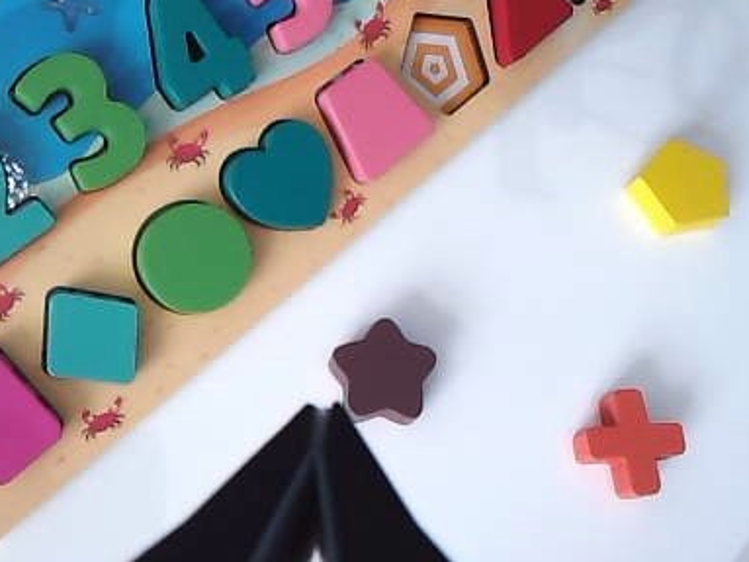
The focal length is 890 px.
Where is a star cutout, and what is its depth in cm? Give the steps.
Position in the image: (382, 371)
Opposite edges: (362, 338), (416, 418)
Apparent size = √((416 − 362)² + (418 − 338)²) = 97 px
Actual size ≈ 2.9 cm
Distance = focal length × actual size ÷ apparent size = 890 × 2.9 ÷ 97 = 26.6 cm
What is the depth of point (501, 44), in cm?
31.6
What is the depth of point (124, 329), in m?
0.252
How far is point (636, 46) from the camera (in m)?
0.350
